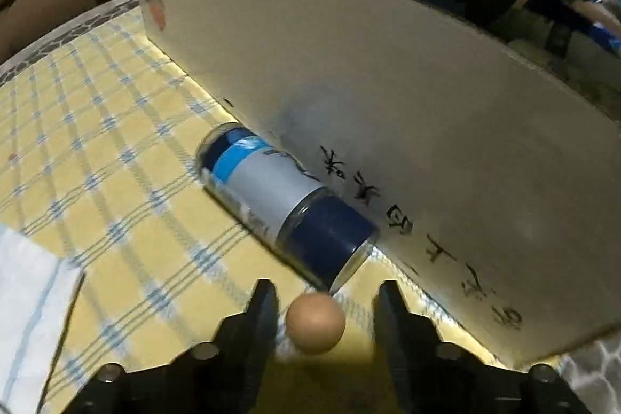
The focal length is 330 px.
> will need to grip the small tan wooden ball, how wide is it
I'd estimate 2.4cm.
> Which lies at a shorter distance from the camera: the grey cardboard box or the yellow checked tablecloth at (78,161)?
The grey cardboard box, it seems.
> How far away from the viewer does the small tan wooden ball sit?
Looks like 11.7cm.
